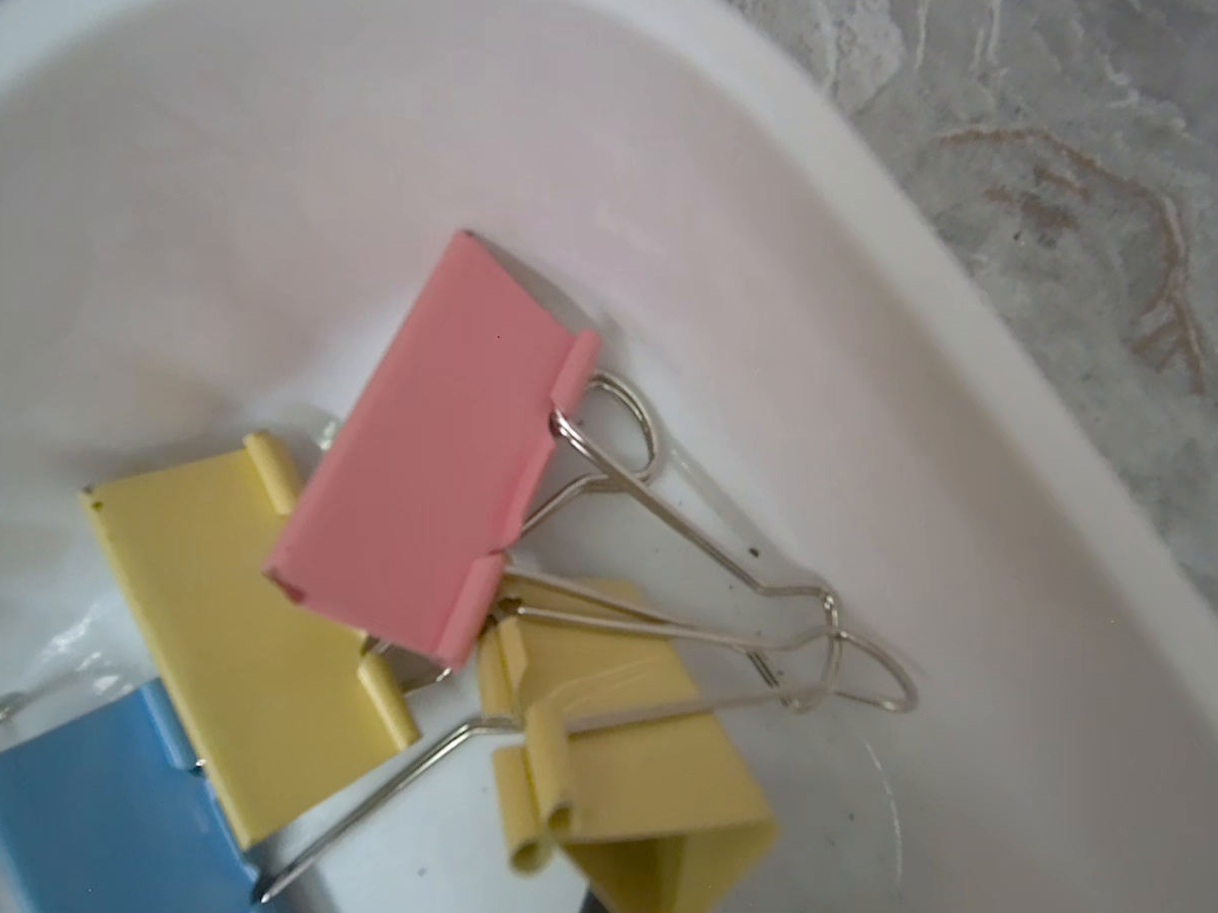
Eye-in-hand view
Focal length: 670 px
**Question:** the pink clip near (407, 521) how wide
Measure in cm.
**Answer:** My estimate is 2.5 cm.

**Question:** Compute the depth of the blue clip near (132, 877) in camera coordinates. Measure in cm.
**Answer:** 9.8 cm or so.

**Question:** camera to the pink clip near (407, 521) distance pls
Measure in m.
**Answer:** 0.088 m from the camera.

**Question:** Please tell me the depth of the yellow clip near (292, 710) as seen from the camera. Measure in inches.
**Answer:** Somewhere near 3.6 in.

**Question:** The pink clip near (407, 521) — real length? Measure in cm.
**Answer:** 4.8 cm end to end.

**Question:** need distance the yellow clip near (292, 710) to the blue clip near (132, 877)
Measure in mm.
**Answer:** Roughly 36 mm in a straight line.

